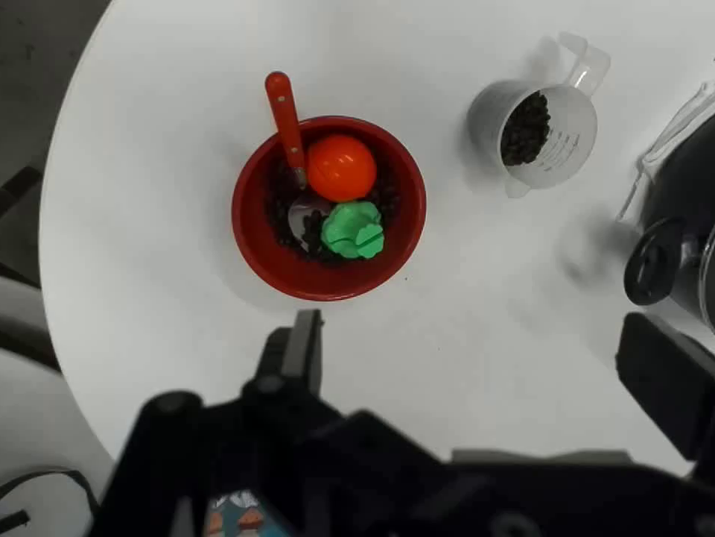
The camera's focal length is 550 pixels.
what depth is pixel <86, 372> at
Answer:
roughly 56.0 cm
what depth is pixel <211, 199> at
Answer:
roughly 49.6 cm
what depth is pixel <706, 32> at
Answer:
roughly 49.3 cm
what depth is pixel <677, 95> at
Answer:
roughly 51.6 cm
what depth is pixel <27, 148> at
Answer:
roughly 130.0 cm
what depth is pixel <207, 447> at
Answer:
roughly 9.9 cm
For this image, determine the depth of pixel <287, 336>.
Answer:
roughly 14.6 cm
